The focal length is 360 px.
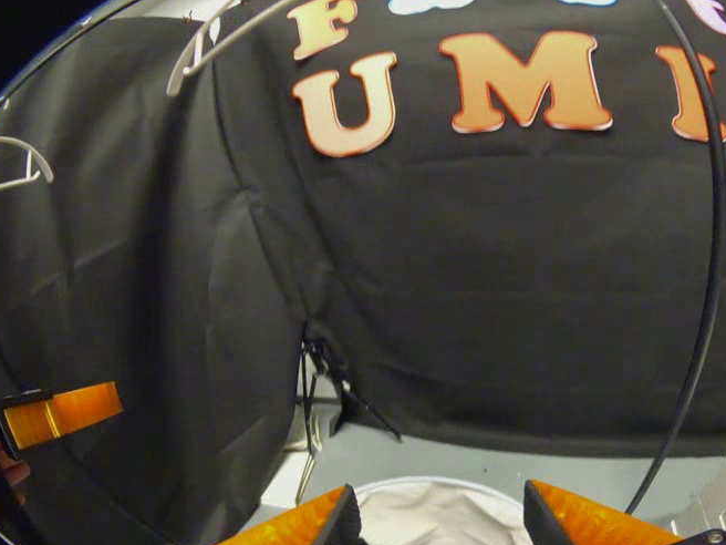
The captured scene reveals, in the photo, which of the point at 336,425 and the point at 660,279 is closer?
the point at 660,279

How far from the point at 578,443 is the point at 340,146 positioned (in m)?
1.177

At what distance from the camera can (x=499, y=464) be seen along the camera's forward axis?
0.829 m

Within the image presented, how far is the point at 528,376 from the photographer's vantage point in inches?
32.19

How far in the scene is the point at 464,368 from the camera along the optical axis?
2.964 feet

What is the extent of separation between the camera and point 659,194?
56.3 cm

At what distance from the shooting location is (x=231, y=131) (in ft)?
3.274

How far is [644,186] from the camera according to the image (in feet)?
1.893

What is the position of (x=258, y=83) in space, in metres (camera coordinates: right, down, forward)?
(-0.372, -0.708, 0.976)

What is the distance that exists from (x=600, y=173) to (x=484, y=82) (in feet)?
1.173

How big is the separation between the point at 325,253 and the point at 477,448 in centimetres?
80.9

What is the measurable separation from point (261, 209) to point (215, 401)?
0.678 m

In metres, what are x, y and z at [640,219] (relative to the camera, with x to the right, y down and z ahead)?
(0.592, -0.162, 0.600)

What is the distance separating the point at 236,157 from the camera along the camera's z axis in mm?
1019

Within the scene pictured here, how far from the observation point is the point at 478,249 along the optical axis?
0.809m

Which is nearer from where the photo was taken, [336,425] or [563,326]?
[563,326]

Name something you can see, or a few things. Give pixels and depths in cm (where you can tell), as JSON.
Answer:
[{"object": "tripod", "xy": [333, 384], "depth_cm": 104.0}, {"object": "bare white hanger", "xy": [224, 29]}, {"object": "hamper", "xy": [456, 523]}, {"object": "black cable", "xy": [716, 250]}]

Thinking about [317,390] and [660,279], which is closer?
[660,279]
